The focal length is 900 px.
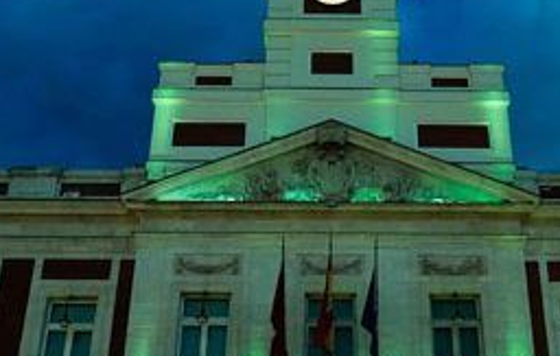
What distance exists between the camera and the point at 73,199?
21.7 metres

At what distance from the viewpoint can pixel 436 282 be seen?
20430 millimetres

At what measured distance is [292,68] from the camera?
23930 mm

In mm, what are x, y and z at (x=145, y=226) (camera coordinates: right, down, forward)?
(-3135, 1145, 21314)

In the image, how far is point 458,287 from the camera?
20396mm

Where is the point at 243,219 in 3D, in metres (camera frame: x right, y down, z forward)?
(-0.83, 0.99, 21.17)

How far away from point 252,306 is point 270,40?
785 cm

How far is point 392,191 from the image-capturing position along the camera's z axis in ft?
69.8

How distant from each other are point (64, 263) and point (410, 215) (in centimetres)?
824

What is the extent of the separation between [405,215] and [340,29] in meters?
6.16

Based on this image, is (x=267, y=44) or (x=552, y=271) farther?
(x=267, y=44)

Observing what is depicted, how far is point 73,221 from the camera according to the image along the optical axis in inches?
860

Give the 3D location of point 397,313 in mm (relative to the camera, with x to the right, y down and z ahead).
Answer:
(2652, 3067, 19973)

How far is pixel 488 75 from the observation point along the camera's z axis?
23279mm

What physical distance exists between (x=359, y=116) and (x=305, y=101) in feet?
4.86

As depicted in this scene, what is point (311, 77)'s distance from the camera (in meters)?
23.8

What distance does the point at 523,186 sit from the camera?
21.6 metres

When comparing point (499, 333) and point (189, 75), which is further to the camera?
point (189, 75)

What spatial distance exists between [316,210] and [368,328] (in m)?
3.44

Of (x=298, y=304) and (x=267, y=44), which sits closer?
(x=298, y=304)

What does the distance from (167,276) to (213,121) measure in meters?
4.50
